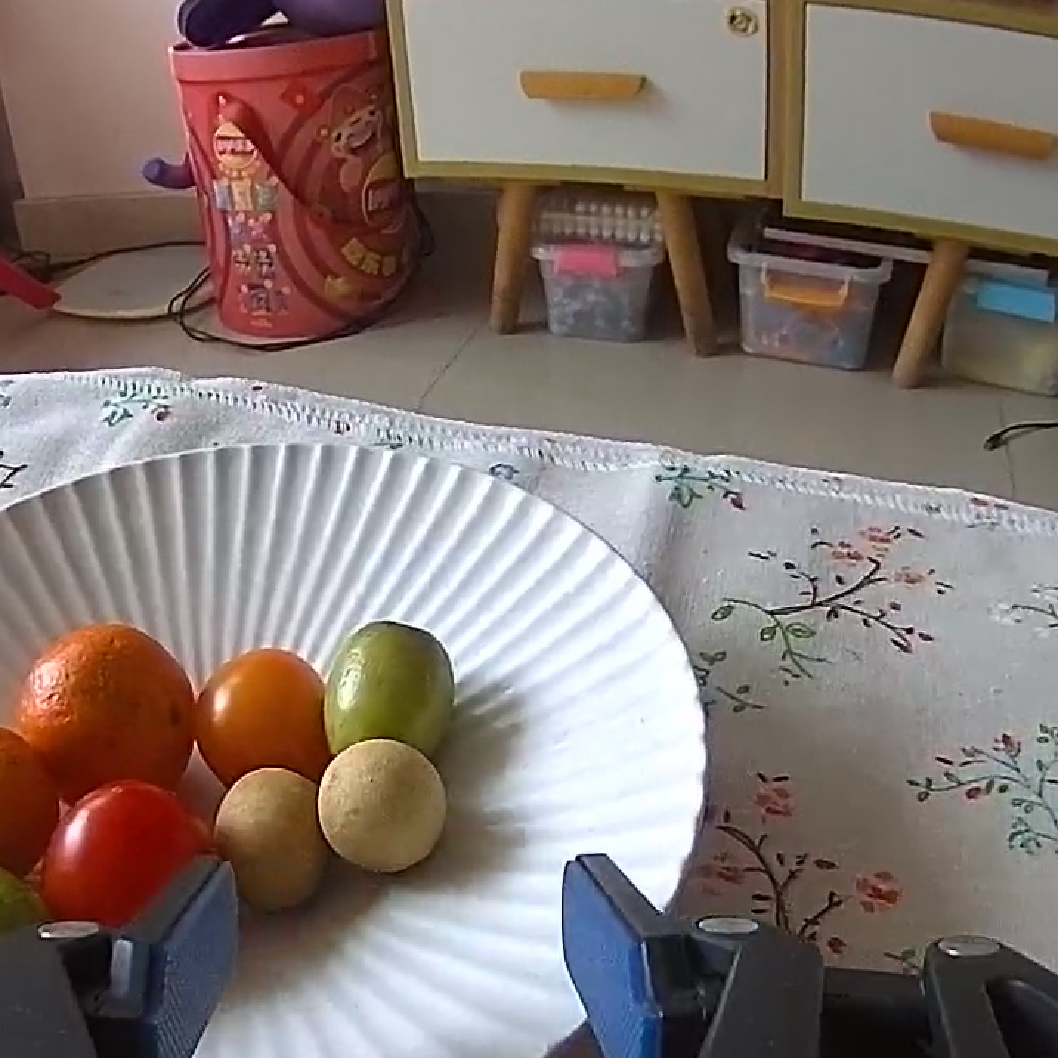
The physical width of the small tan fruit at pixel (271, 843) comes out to 2.1 centimetres.
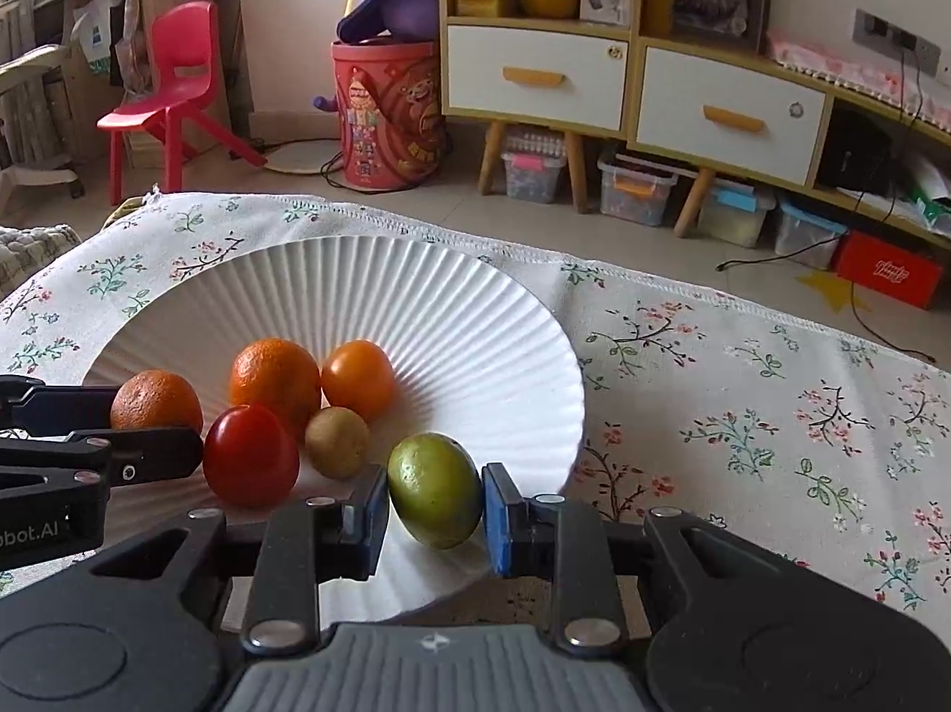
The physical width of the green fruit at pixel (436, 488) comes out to 2.3 centimetres.
